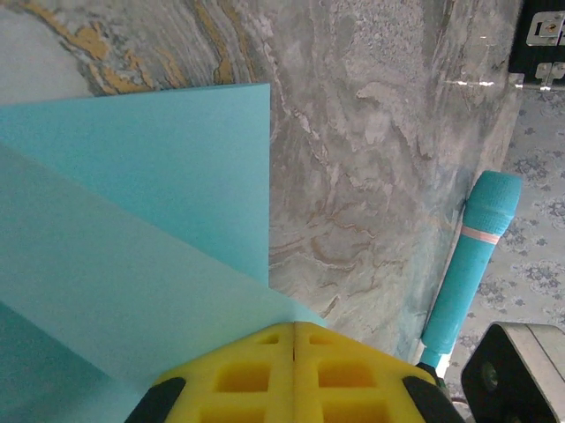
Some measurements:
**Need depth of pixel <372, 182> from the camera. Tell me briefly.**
Estimated at 0.171 metres.

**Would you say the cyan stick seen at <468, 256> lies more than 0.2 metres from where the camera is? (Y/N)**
Y

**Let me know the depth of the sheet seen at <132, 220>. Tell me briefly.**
0.060 metres, roughly.

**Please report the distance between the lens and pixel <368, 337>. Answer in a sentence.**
Its depth is about 0.239 metres.

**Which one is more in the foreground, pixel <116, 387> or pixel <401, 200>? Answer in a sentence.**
That's pixel <116, 387>.

